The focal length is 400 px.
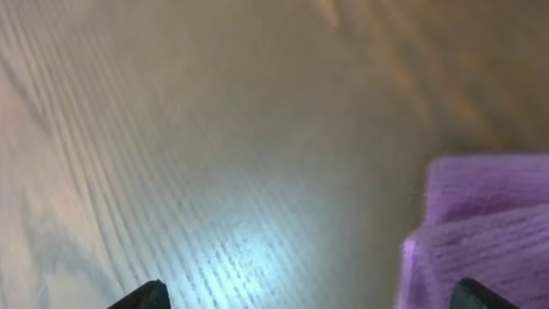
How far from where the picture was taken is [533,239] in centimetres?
13.9

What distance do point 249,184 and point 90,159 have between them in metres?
0.11

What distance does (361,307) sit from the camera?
17.0cm

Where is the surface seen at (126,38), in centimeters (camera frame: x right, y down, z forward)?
(-9.5, -7.5, 26.5)

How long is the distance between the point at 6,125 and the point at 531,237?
1.066ft

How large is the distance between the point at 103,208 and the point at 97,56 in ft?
0.34

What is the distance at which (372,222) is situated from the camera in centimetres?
17.7

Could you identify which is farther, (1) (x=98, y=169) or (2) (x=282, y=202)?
(1) (x=98, y=169)

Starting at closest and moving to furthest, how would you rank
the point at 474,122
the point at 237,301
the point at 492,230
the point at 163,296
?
the point at 163,296, the point at 492,230, the point at 474,122, the point at 237,301

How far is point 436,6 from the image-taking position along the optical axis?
0.624 ft

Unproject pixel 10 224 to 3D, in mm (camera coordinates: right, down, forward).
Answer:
(-170, 45, 265)

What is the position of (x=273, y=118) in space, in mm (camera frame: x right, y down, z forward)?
(0, -19, 209)

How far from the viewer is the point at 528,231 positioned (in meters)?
0.14

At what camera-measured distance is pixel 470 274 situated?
143mm

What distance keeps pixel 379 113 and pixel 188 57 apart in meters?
0.12

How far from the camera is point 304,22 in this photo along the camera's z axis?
8.53 inches

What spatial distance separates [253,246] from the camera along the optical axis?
19.7 centimetres

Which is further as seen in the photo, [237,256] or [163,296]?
[237,256]

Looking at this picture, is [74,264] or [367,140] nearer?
[367,140]

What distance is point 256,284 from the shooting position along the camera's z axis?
0.19m

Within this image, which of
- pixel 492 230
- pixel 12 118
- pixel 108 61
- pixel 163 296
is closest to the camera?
pixel 163 296

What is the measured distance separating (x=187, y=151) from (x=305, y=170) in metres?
0.07

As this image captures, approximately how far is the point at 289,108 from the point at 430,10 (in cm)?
8.5
